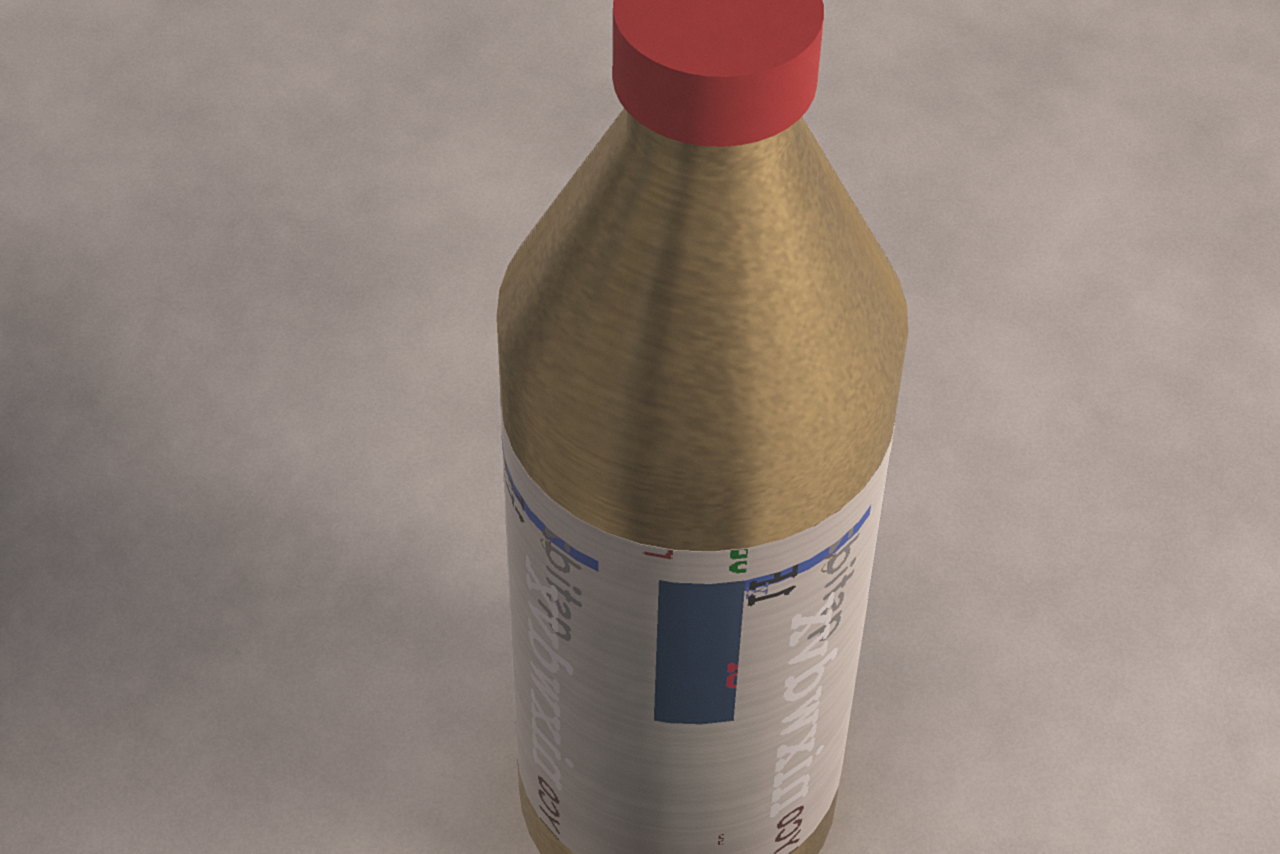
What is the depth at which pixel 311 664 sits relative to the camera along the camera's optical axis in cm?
50.2

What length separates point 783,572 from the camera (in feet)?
1.238

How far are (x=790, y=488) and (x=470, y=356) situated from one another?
0.212m

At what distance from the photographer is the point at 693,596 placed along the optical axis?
14.86 inches

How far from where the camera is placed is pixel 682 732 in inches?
16.08

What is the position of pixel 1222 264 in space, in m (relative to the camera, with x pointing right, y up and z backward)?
(0.148, 0.041, -0.585)

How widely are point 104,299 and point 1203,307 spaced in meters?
0.274

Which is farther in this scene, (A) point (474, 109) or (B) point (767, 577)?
(A) point (474, 109)

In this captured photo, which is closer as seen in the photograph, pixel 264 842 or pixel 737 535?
pixel 737 535

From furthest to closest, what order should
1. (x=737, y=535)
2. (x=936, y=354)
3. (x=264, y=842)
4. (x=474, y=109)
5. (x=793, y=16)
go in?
(x=474, y=109) → (x=936, y=354) → (x=264, y=842) → (x=737, y=535) → (x=793, y=16)

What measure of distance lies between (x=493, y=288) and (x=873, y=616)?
0.437ft

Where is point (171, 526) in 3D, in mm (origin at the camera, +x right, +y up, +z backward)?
(-107, -23, -526)

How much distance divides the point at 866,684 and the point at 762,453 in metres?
0.160

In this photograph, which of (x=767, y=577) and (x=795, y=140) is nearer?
(x=795, y=140)

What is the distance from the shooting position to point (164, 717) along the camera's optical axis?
0.492 m

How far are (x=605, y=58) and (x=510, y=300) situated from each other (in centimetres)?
27.7

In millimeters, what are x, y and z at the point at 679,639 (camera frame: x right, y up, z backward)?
(7, -36, -387)

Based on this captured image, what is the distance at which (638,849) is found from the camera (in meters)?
0.442

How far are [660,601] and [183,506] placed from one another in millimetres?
185

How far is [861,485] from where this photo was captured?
0.376 meters

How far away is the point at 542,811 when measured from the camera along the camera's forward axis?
1.499ft

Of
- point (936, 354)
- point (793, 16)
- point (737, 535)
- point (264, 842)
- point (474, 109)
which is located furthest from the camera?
point (474, 109)

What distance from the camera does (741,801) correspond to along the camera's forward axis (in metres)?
0.429
